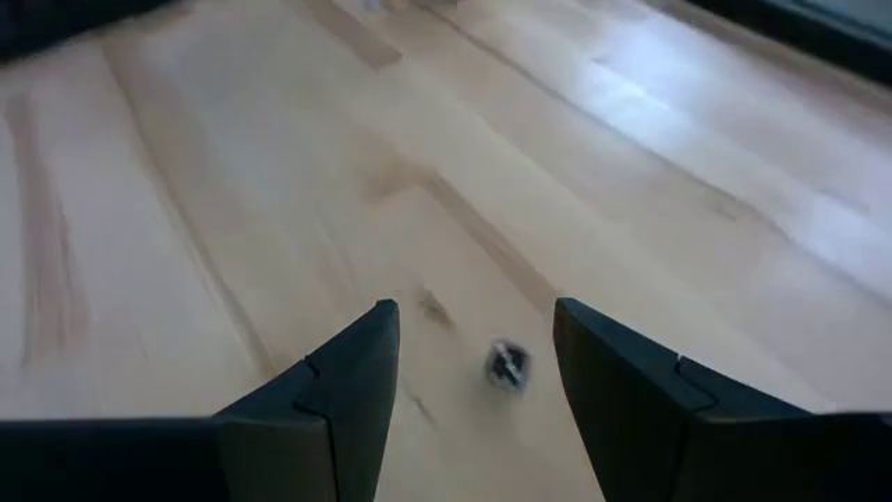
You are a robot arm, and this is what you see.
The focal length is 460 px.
measured fingertip distance to the tiny dark die (inches) ... 2.9
